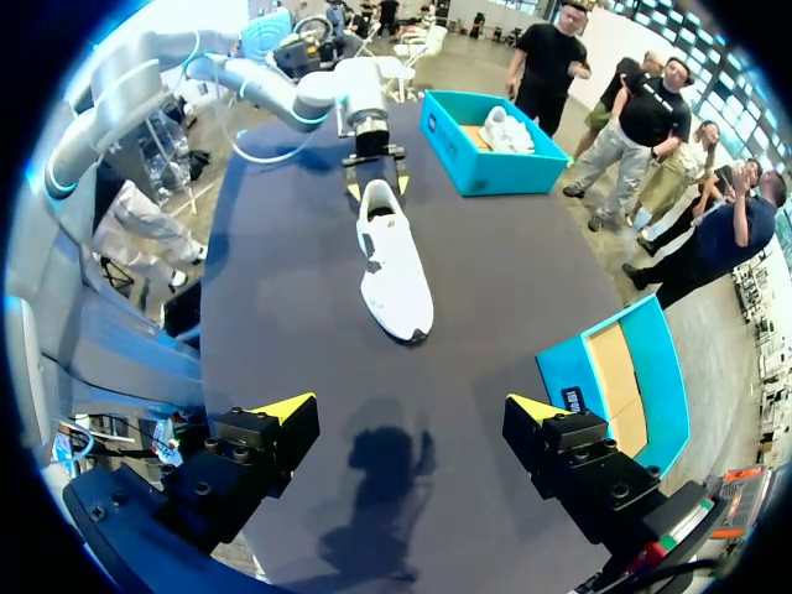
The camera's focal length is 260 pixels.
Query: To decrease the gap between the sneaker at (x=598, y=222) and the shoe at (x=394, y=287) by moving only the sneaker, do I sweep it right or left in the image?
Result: left
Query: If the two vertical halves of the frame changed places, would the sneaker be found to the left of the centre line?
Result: yes
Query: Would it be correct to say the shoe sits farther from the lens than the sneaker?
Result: no
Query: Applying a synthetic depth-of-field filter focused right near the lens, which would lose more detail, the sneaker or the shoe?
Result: the sneaker
